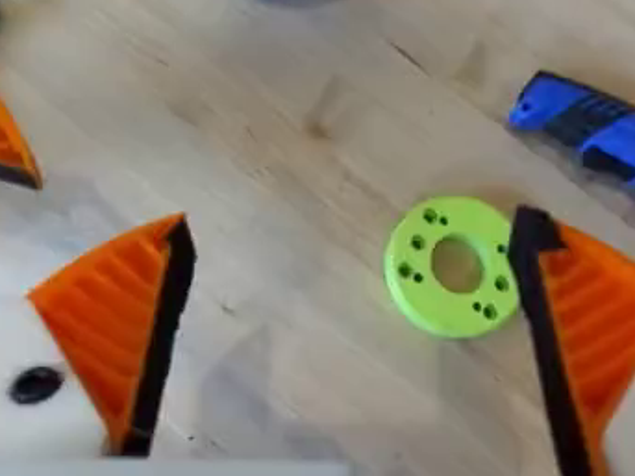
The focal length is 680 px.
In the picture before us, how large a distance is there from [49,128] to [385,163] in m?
0.22

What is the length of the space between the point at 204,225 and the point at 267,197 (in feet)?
0.14

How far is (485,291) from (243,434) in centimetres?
16.8

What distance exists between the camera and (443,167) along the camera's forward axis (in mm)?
450

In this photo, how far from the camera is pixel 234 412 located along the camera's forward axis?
406 millimetres

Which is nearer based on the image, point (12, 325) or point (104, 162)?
point (12, 325)

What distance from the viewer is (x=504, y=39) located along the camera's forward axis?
1.564 feet

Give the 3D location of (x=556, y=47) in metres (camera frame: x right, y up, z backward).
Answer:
(0.172, 0.138, -0.478)

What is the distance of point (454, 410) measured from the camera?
16.36 inches

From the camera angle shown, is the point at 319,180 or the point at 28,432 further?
the point at 319,180

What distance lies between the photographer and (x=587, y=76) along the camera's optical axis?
474 mm

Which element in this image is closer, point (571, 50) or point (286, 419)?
point (286, 419)

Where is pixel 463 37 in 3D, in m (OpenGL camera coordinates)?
(0.104, 0.143, -0.474)

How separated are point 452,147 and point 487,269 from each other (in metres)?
0.09

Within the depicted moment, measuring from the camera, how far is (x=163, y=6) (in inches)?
18.22

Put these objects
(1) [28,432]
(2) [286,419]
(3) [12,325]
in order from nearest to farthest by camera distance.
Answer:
(1) [28,432], (3) [12,325], (2) [286,419]

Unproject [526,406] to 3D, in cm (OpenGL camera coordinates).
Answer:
(12.9, -10.4, -41.9)

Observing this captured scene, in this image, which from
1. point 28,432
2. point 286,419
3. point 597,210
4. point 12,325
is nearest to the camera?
point 28,432

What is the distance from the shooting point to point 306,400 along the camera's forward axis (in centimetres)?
41.0

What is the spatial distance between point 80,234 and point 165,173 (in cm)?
6.4

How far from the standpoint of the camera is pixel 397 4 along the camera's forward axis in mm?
476

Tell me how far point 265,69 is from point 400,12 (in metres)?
0.11

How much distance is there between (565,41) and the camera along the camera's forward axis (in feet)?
1.57
